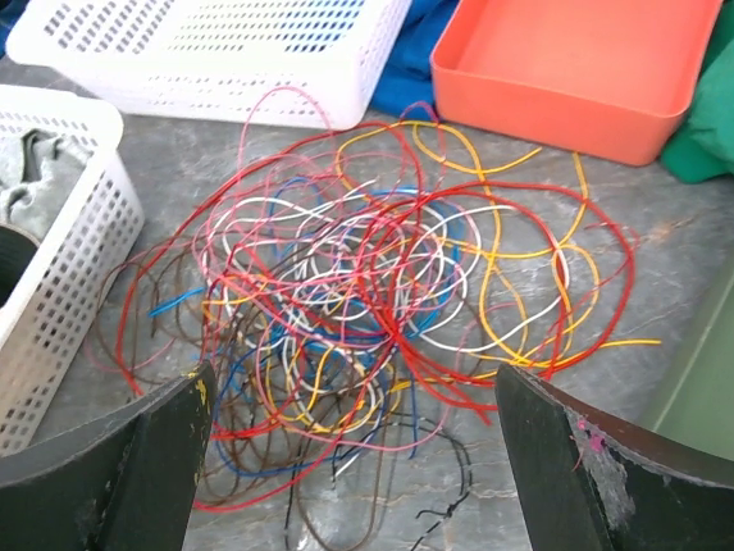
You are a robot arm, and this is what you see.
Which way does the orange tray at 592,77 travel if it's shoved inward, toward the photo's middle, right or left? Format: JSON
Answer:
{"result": "left"}
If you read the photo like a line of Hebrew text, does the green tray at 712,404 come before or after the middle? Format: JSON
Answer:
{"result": "before"}
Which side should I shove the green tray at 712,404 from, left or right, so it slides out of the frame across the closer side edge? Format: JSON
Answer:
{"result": "left"}
